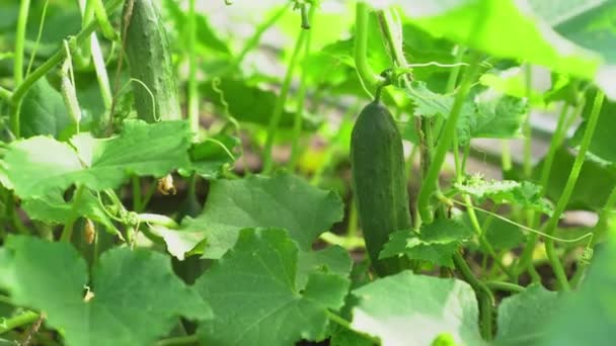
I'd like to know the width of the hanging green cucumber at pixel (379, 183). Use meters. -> It's about 0.040 m across.
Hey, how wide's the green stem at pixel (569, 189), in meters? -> It's about 0.007 m across.
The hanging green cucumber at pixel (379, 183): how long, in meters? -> 0.137 m end to end.
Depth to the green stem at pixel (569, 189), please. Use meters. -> It's roughly 1.049 m from the lens.
